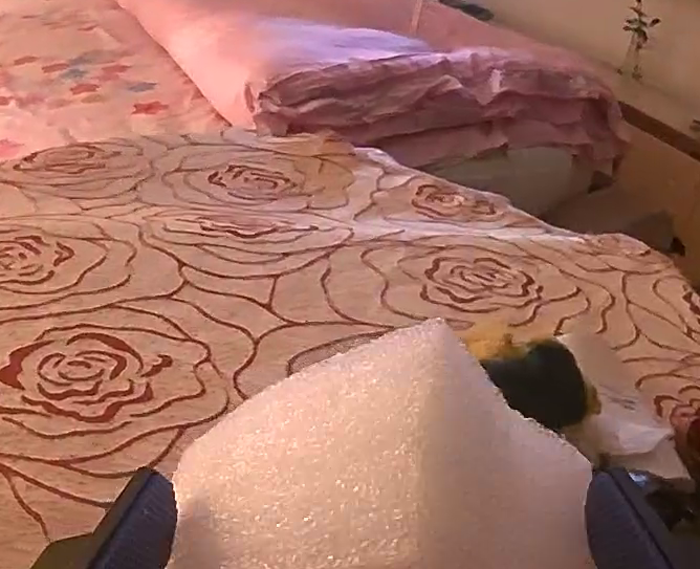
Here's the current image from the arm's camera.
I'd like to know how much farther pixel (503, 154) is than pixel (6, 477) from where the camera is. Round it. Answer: 86 centimeters
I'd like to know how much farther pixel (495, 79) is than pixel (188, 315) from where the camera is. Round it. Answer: 72 centimeters
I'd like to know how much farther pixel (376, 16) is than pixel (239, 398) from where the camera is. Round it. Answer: 93 centimeters
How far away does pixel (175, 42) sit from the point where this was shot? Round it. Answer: 106 centimeters
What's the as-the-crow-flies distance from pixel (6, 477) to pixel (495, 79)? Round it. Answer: 99 centimeters
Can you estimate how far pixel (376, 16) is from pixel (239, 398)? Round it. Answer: 110 centimeters
